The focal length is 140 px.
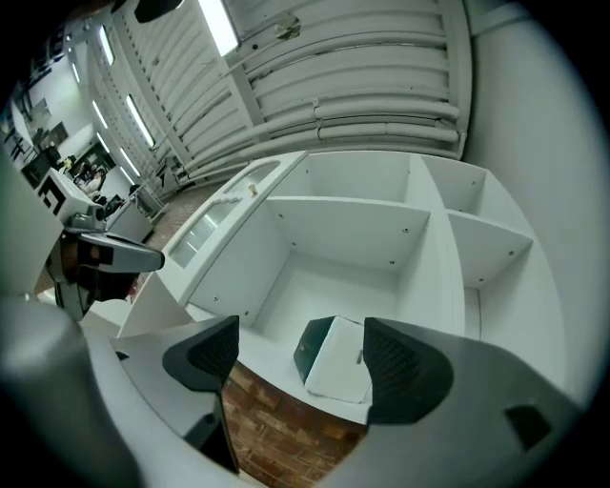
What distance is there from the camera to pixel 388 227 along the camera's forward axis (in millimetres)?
290

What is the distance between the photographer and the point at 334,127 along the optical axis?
88.5cm

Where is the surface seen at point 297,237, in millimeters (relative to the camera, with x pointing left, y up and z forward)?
(18, 27, 463)

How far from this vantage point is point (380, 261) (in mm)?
386

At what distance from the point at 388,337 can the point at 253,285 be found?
0.392 metres

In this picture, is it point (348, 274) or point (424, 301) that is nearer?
point (424, 301)

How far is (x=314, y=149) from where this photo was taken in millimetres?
1103

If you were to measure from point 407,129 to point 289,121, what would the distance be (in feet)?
2.854

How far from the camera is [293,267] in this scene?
51.1 cm

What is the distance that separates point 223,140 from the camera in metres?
1.708

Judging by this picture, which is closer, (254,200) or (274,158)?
(254,200)

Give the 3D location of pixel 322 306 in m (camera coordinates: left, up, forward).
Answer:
(-0.056, -0.176, 0.400)

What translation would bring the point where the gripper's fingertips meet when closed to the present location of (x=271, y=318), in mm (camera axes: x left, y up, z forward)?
(93, -172, 307)

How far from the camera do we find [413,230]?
263mm

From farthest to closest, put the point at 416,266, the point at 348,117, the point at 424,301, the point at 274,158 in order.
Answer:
1. the point at 348,117
2. the point at 274,158
3. the point at 416,266
4. the point at 424,301

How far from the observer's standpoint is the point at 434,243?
0.642 ft

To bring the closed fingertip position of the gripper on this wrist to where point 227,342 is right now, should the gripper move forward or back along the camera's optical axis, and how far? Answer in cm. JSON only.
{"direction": "back", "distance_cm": 4.1}

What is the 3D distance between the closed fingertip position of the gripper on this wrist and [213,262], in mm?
248

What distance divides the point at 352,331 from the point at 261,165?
68.2 cm

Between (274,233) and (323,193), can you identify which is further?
(323,193)

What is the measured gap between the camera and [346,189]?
58.4 cm

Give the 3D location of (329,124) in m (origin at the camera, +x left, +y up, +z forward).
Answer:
(-0.227, 1.074, 1.036)

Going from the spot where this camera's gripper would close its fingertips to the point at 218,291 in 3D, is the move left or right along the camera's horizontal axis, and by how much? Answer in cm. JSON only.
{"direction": "left", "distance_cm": 18.5}

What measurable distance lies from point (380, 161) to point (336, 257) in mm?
385

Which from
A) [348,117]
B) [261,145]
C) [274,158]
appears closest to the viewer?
[274,158]

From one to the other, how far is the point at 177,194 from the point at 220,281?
3622 millimetres

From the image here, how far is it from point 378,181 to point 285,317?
59.0 centimetres
